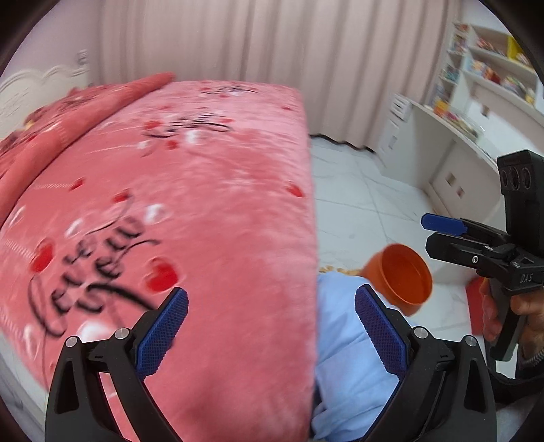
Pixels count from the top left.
is there an orange trash bin here

yes

Point to the pink heart-patterned cover, then give the depth in centimeters.

(187, 204), 33.7cm

